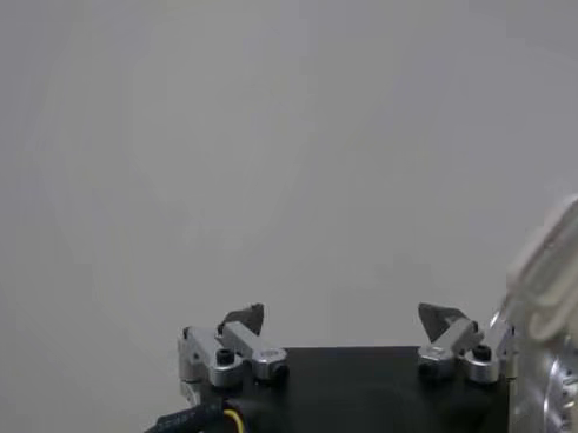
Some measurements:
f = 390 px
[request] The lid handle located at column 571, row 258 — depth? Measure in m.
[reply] About 0.348 metres from the camera.
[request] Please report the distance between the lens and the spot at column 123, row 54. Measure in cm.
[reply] Depth: 65.7 centimetres.
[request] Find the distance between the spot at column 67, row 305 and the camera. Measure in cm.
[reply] Looks like 64.1 centimetres.
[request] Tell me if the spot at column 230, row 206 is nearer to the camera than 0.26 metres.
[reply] no
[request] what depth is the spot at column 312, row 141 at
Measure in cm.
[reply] About 59.3 centimetres.
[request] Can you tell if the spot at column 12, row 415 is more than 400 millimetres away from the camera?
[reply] yes
